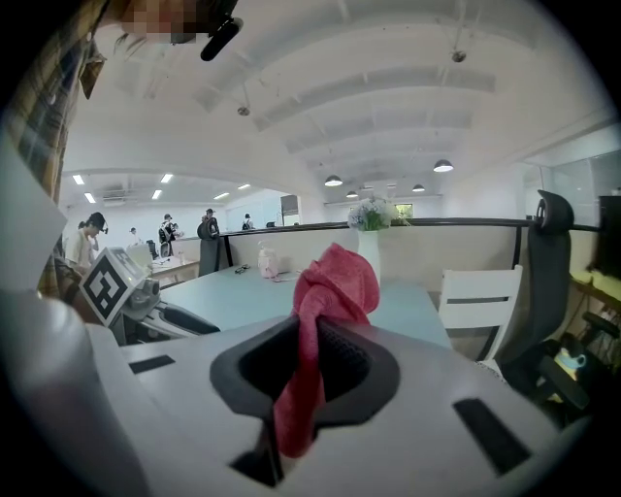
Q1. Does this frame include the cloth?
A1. yep

